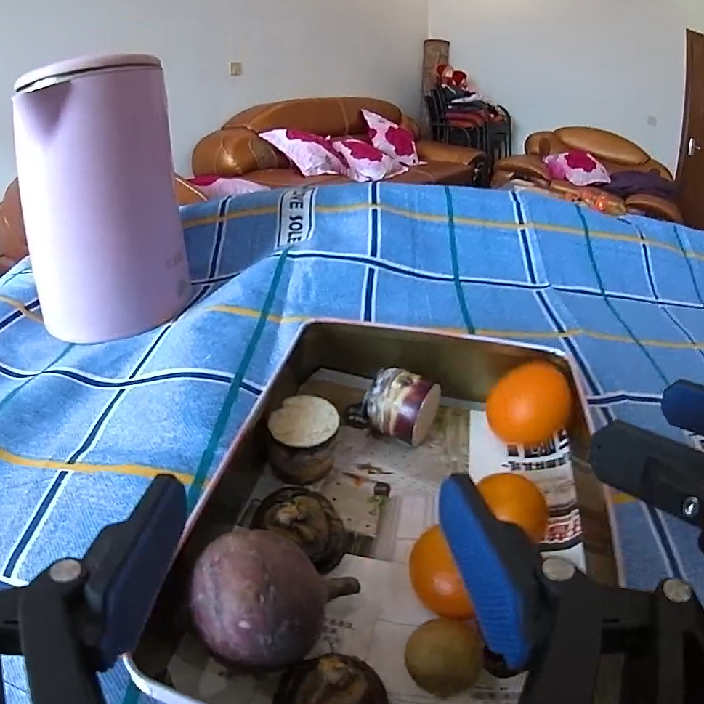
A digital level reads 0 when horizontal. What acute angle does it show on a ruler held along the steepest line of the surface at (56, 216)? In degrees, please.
87 degrees
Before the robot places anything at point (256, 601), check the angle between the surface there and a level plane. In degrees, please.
24 degrees
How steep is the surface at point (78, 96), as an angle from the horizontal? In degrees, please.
87 degrees
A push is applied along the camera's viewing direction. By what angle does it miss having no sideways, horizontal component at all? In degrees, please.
55 degrees
